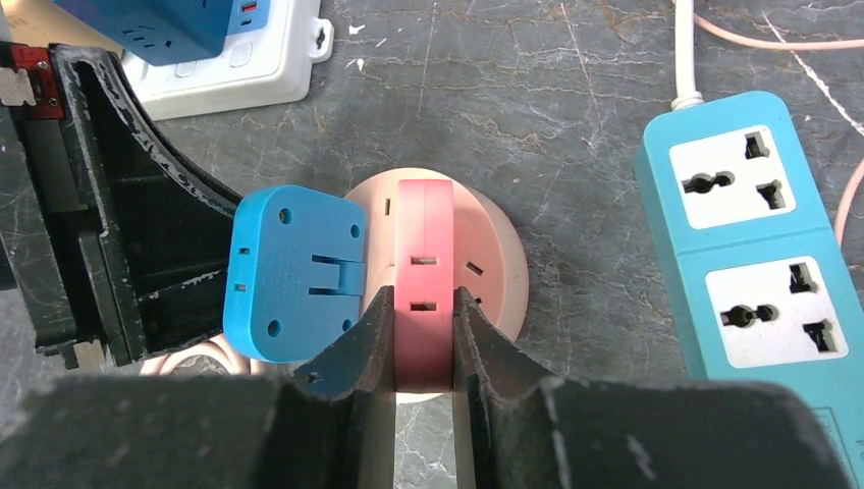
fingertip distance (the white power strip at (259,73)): 18 centimeters.
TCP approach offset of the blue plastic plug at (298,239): 2 centimeters.
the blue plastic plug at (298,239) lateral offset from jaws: 5 centimeters to the left.
